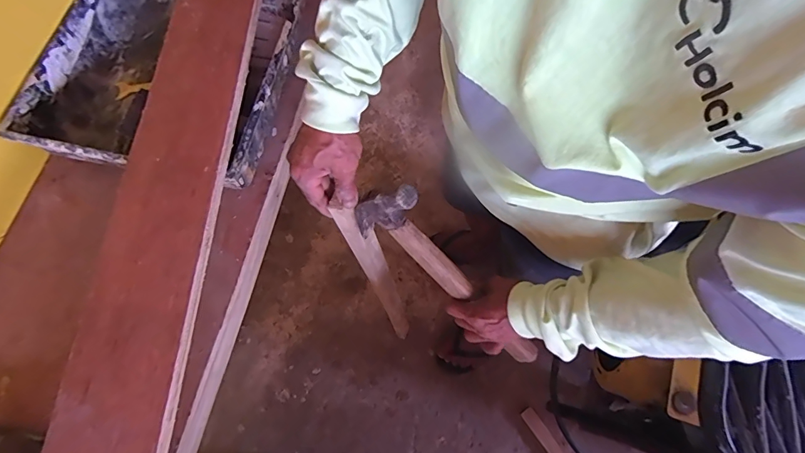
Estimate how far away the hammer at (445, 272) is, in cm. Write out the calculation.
Edges: (391, 193), (521, 362)
Physical size across the view ≈ 28.3 cm
Size in the image = √((521 − 391)² + (362 − 193)²) = 213 px
Focal length ≈ 410 px
Distance = focal length × physical size / size in the image = 410 × 28.3 / 213 = 54.5 cm
